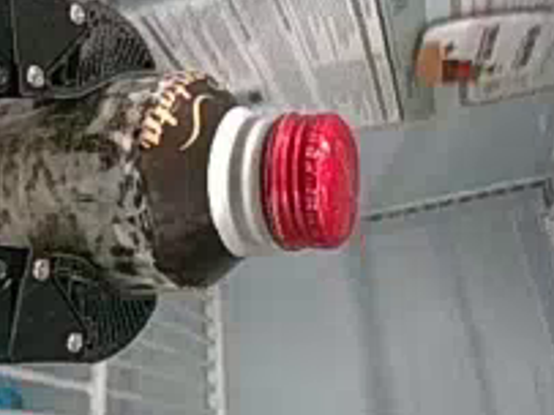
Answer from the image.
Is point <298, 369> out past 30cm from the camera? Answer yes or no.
yes
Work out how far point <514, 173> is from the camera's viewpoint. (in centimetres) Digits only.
42.2
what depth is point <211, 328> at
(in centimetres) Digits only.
48.1
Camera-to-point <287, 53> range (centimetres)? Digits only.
28.8
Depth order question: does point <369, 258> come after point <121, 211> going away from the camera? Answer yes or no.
yes
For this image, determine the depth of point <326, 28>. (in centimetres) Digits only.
27.3
